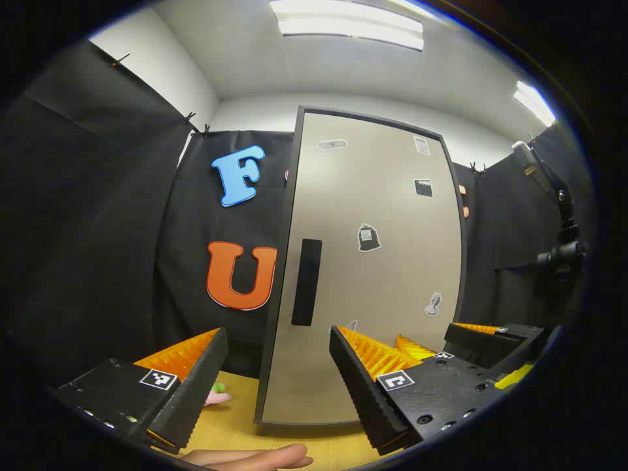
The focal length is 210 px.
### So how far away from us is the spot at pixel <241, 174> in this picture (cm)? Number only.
85.0

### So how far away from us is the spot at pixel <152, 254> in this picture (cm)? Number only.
65.7

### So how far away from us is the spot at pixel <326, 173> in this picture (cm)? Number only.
33.8

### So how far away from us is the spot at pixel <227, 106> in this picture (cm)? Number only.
146.3

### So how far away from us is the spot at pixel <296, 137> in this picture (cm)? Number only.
35.5

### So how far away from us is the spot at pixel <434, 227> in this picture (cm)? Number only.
33.3

